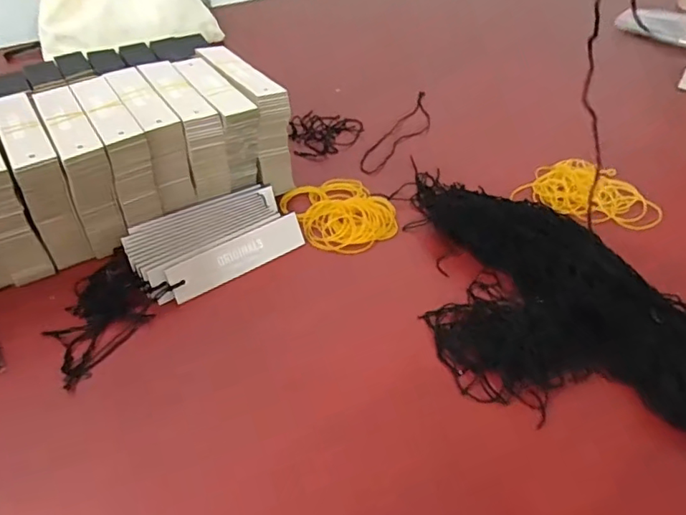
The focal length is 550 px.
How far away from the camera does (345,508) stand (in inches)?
13.63

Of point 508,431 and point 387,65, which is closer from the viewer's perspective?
point 508,431

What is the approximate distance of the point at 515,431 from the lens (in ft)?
1.216

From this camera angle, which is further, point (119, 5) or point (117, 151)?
point (119, 5)

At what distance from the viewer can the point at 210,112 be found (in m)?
0.478

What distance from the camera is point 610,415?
14.94 inches

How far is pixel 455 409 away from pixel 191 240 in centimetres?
25.7

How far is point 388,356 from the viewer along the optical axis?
0.424 m

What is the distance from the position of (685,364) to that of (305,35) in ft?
2.966

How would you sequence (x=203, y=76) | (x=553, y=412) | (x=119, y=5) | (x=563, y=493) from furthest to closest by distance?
(x=119, y=5)
(x=203, y=76)
(x=553, y=412)
(x=563, y=493)

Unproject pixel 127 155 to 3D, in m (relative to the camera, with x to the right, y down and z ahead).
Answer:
(-0.177, -0.084, 0.449)

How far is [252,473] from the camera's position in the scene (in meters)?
0.360

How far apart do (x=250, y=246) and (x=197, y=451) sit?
0.596ft

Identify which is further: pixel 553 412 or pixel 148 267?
pixel 148 267

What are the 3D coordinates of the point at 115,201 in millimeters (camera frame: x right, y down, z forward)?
(-195, -47, 468)

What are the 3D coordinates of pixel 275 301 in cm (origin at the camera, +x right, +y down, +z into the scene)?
(-5.8, 3.8, 47.0)

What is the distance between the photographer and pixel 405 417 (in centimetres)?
38.6

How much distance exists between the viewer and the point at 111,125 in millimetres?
458

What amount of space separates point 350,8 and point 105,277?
0.796 m

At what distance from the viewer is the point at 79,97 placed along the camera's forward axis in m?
0.493

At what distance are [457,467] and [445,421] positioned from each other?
0.033 metres

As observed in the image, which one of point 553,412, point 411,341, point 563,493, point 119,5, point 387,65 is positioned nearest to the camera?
point 563,493

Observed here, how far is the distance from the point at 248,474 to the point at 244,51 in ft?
2.947
